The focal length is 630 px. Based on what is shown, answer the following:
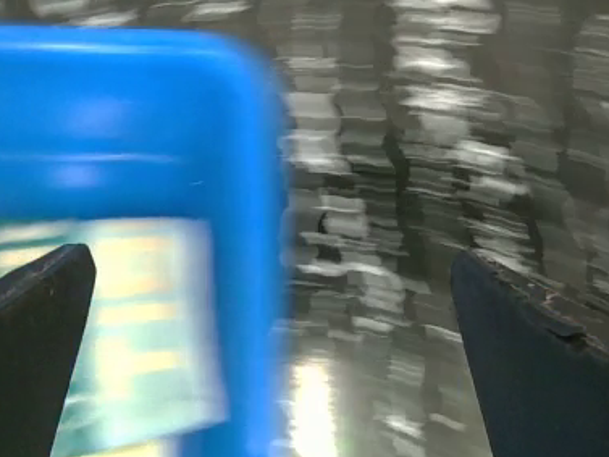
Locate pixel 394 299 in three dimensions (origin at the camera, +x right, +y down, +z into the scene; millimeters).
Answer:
(63, 49, 448)

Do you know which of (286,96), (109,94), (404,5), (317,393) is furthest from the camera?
(404,5)

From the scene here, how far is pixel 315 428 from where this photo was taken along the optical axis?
423 millimetres

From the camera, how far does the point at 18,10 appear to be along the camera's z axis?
17.03 inches

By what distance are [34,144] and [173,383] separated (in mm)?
178

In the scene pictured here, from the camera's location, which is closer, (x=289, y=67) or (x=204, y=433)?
(x=204, y=433)

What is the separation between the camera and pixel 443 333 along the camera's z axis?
0.450m

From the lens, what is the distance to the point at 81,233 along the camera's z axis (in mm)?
373

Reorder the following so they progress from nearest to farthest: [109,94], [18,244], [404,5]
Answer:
[109,94], [18,244], [404,5]

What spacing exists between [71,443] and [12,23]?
288 mm

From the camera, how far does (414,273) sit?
1.488ft

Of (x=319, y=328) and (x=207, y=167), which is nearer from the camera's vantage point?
(x=207, y=167)

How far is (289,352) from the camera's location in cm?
42.8

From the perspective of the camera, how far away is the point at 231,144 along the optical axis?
33.6 cm

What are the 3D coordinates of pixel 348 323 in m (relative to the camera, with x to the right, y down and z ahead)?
(0.029, 0.065, 0.439)

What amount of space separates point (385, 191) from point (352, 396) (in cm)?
14.5

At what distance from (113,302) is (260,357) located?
107mm

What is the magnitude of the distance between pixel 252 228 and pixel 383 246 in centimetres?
16.3

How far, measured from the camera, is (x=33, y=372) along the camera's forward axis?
0.380 feet

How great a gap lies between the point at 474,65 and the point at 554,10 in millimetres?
93

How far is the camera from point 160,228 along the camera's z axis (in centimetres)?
38.1

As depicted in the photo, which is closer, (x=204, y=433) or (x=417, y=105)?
(x=204, y=433)

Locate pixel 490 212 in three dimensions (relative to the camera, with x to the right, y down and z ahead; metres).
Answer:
(0.137, -0.012, 0.473)
